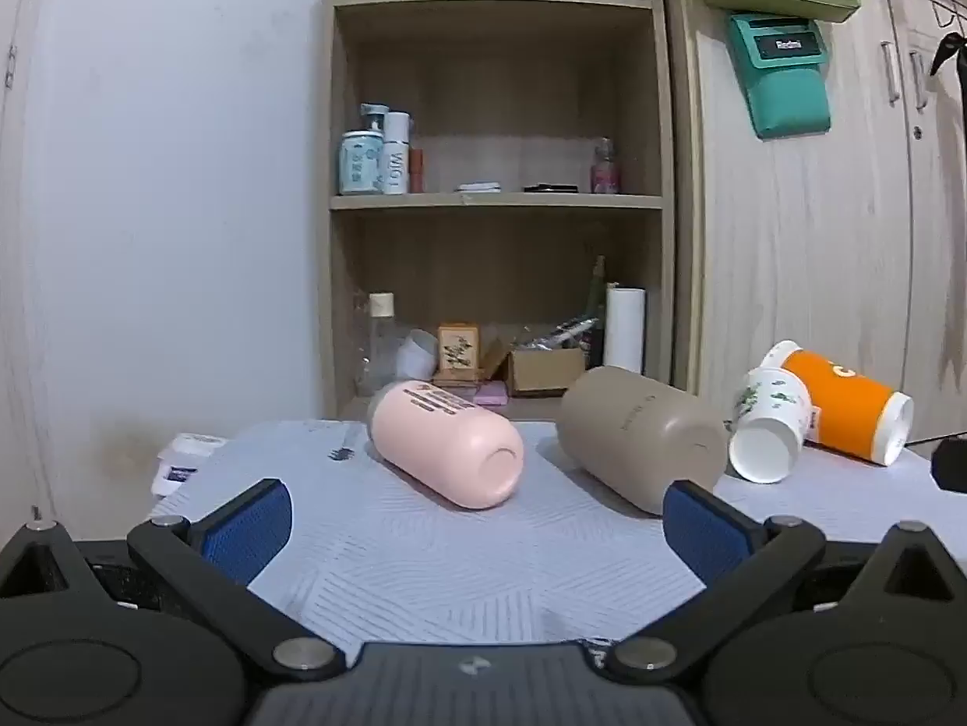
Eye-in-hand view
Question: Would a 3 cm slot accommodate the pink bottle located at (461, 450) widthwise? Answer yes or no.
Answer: no

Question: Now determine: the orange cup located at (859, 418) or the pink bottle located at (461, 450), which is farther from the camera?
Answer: the orange cup

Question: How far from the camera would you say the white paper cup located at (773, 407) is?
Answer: about 37.5 cm

